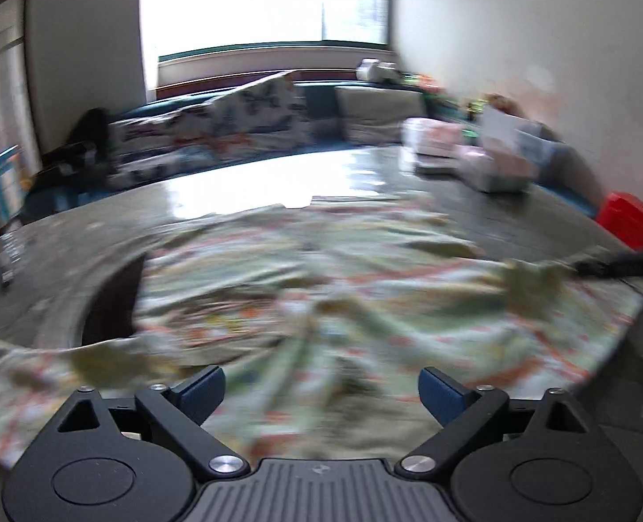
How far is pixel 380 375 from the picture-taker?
0.621 ft

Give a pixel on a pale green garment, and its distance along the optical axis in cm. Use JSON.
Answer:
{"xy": [320, 290], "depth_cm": 26.9}

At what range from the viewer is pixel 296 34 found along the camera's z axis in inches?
94.98

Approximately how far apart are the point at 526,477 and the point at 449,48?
2823 millimetres

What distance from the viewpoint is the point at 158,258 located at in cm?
31.9

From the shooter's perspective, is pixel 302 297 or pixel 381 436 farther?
pixel 302 297

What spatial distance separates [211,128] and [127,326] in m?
1.724

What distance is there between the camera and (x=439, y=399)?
10.6 centimetres

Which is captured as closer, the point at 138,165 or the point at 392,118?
the point at 138,165

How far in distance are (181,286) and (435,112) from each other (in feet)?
8.083

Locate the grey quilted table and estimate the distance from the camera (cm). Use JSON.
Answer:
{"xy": [78, 226], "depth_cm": 40.1}

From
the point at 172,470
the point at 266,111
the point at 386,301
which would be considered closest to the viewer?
the point at 172,470

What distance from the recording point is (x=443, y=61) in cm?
216.4

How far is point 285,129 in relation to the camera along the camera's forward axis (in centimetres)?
183.8

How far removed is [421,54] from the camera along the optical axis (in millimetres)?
2364

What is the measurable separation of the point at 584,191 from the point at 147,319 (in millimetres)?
2040

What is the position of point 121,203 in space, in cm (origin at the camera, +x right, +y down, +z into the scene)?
(-32.3, -10.0, 45.8)

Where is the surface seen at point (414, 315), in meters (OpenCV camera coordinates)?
(0.071, 0.041, 0.243)

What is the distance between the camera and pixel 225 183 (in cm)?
49.2
